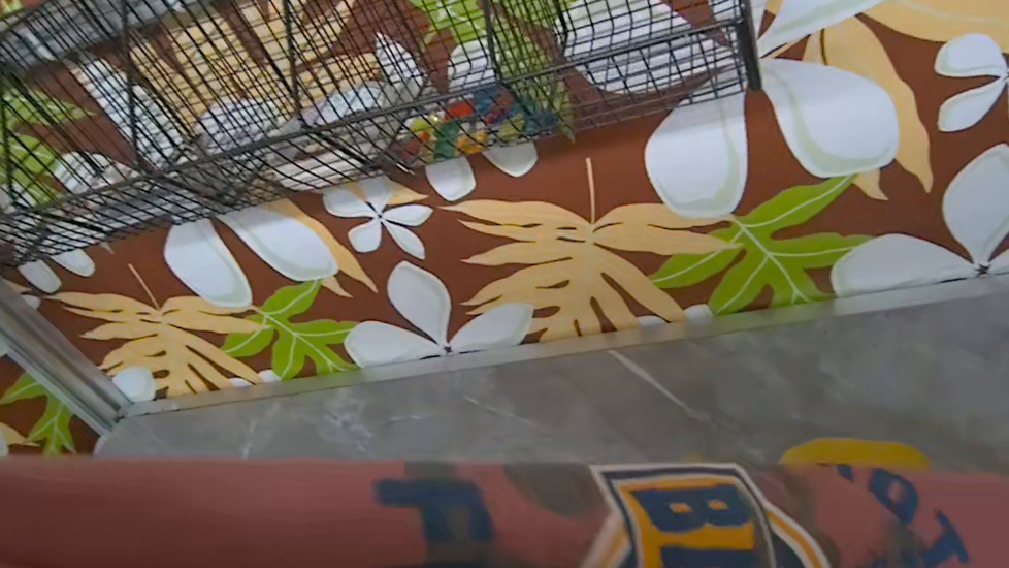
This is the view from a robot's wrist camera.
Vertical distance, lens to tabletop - 0.45 m
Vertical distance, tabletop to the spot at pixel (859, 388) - 0.00 m
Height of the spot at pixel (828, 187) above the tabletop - 0.10 m
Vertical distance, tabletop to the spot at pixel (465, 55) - 0.27 m
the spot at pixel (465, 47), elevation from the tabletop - 0.28 m
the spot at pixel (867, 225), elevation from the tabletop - 0.05 m
